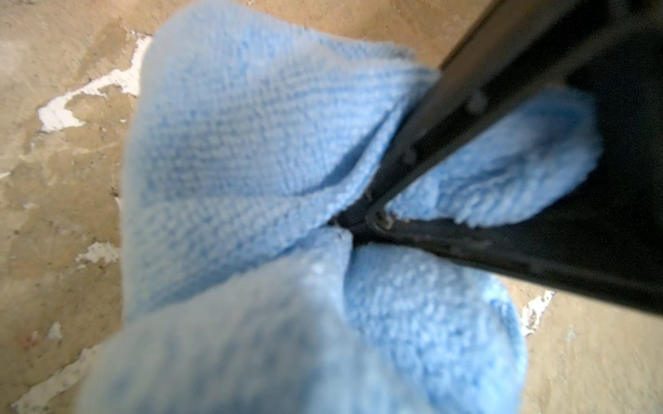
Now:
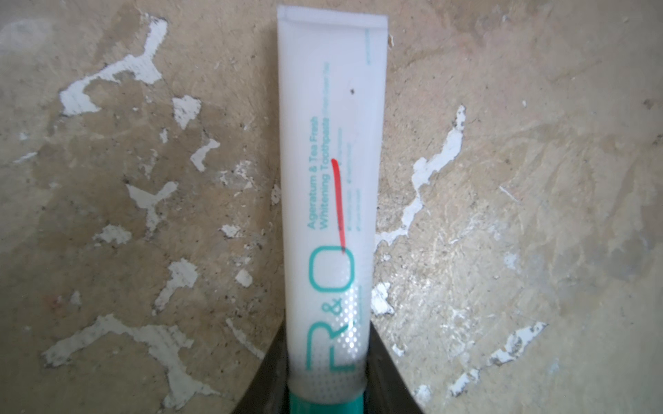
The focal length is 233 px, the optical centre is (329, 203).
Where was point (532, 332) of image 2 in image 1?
[544, 302]
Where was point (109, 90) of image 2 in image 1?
[94, 104]
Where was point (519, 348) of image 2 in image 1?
[535, 320]
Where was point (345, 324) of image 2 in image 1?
moved
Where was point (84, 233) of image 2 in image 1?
[65, 255]
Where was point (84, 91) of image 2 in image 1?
[66, 106]
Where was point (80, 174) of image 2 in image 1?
[61, 191]
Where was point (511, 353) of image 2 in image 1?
[528, 326]
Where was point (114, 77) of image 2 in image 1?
[99, 91]
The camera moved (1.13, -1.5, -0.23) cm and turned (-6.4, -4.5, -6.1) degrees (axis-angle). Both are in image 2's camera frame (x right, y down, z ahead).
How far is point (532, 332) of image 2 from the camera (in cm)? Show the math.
Match in image 1: (544, 302)
Lens distortion: small, but non-square pixels can throw off triangulation
Estimated depth ≈ 12.0 cm
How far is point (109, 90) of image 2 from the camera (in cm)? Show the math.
Match in image 1: (94, 104)
Lens distortion: small
With the camera's turn undone = (94, 104) rotated by (6.4, 4.5, 6.1) degrees = (129, 56)
Parallax in y = 56 - 90 = -34 px
Pixels from centre = 56 - 203 = -147 px
Depth = (focal length * move down - pixels from centre * move ahead) / parallax = (233 * (-1.5) - (-147) * (-0.23)) / (-34) = (-349.5 - 33.81) / (-34) = -383.31 / (-34) = 11.3 cm
